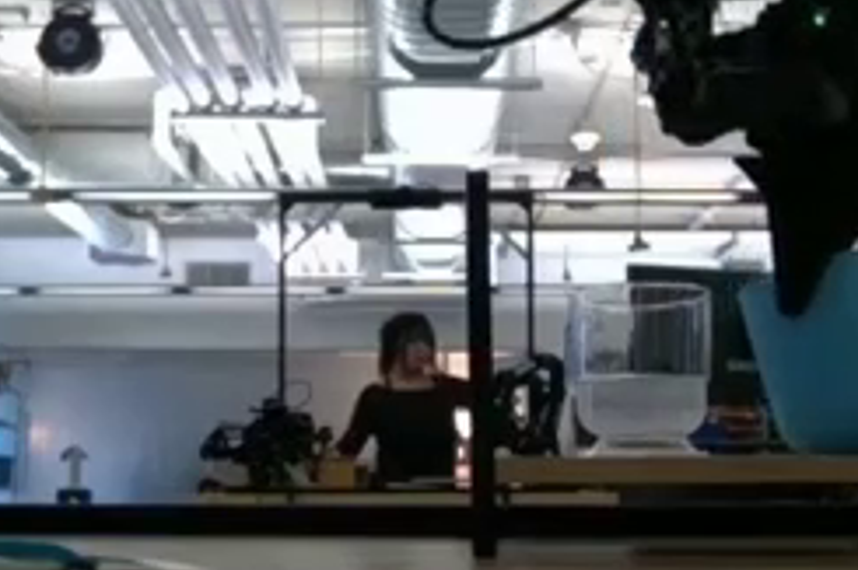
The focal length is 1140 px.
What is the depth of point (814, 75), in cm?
46.3
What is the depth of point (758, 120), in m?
0.47
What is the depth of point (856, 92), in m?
0.52
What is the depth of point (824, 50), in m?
0.53
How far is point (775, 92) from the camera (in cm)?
47.0
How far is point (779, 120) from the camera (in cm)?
46.9
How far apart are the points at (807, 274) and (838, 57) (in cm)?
10.0
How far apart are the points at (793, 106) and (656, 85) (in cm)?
10.1
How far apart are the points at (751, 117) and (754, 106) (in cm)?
0.4
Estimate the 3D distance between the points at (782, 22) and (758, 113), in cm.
9.3
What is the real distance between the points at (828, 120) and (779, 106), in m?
0.02
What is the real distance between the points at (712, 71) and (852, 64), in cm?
8.3
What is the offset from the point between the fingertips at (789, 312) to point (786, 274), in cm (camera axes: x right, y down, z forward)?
-0.5, -1.8, -0.9
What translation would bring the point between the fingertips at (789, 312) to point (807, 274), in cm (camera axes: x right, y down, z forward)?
0.3, -1.8, -1.5
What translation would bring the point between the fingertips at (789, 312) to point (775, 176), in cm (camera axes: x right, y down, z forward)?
-1.2, -6.4, -1.7
